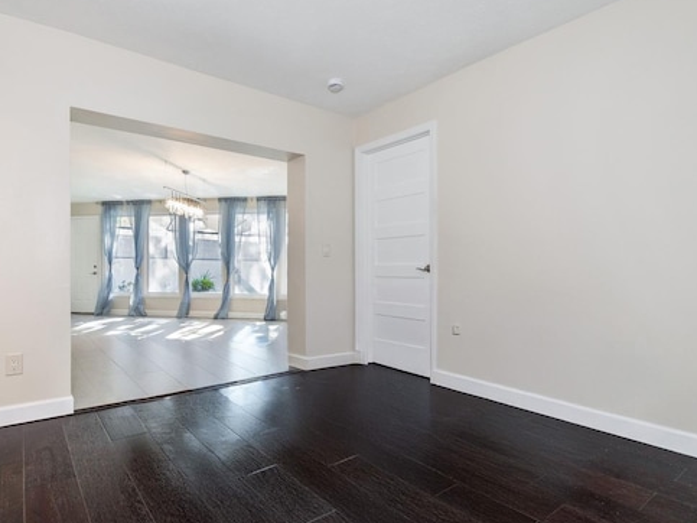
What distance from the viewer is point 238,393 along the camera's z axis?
285cm

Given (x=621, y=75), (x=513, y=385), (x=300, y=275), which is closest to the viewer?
(x=621, y=75)

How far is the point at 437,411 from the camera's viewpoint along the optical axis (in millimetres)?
2629

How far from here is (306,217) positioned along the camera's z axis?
364 centimetres

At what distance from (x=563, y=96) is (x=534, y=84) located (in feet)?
0.71

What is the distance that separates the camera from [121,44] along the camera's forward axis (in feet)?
8.49

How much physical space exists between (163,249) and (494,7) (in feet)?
24.9

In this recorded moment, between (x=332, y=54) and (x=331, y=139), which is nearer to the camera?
(x=332, y=54)

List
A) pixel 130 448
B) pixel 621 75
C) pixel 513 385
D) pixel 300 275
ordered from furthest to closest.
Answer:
pixel 300 275, pixel 513 385, pixel 621 75, pixel 130 448

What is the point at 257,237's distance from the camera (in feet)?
26.0

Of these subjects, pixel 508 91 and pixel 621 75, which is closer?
pixel 621 75

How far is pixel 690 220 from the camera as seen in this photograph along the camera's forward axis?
210 centimetres

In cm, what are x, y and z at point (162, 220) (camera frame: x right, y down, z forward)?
(-395, -87, 809)

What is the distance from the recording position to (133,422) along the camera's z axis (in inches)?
89.7

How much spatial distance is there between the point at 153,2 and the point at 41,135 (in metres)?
1.06

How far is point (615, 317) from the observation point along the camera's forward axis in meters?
2.33

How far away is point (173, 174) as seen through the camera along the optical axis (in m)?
6.04

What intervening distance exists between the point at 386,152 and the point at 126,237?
670cm

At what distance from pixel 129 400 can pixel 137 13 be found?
2482mm

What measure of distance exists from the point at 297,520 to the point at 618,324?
2005mm

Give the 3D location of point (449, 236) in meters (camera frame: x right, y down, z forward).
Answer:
(0.79, -0.20, 3.17)

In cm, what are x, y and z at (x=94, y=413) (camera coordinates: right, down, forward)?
(-162, 97, 240)

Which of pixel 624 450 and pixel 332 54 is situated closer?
pixel 624 450
